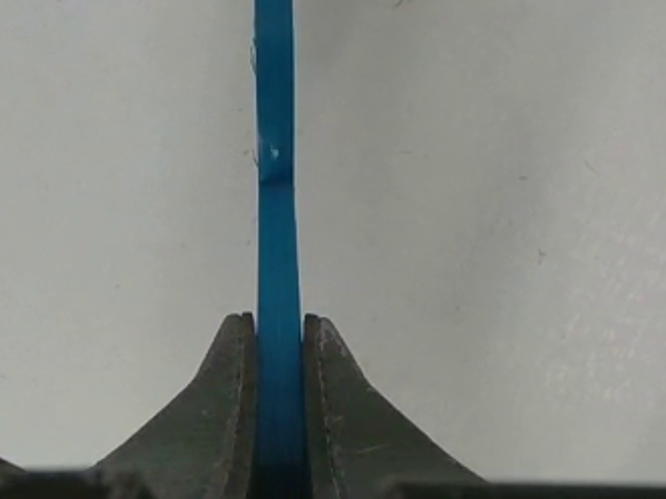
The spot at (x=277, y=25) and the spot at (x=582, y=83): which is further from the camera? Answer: The spot at (x=582, y=83)
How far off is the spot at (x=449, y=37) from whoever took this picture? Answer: 322 mm
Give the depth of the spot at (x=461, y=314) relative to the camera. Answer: 343 mm
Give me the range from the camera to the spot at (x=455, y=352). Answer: 346 mm
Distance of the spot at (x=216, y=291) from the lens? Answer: 363 mm
